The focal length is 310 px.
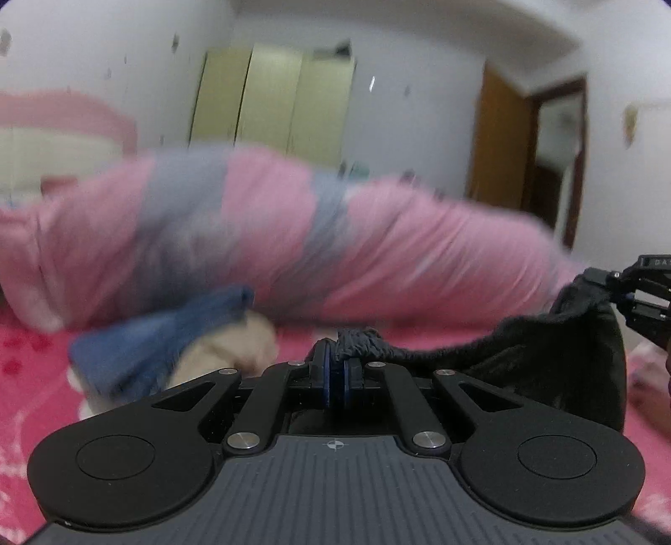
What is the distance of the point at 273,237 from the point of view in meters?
0.470

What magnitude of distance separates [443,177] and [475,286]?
1.990 meters

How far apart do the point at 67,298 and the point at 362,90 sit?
2.379m

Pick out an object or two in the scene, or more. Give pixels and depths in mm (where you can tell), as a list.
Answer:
- black garment [557, 352]
- yellow wardrobe [272, 105]: 1790 mm
- brown door [503, 138]: 2062 mm

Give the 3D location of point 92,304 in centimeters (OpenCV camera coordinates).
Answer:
(-39.6, 4.8, 39.5)

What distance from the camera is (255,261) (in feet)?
1.531

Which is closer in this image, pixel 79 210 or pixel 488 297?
pixel 79 210

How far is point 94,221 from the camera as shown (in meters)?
0.351

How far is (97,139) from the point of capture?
33.93 inches

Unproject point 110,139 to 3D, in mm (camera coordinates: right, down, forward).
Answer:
(-927, -558, 952)

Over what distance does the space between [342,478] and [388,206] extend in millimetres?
528

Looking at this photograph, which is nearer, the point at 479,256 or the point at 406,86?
the point at 479,256

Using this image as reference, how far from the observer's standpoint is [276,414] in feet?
0.232

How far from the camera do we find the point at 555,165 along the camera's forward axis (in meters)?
2.047

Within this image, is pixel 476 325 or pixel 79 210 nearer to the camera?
pixel 79 210

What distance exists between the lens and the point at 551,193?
2.142 m

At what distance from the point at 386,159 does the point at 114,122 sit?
6.172ft

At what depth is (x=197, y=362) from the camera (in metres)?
0.322
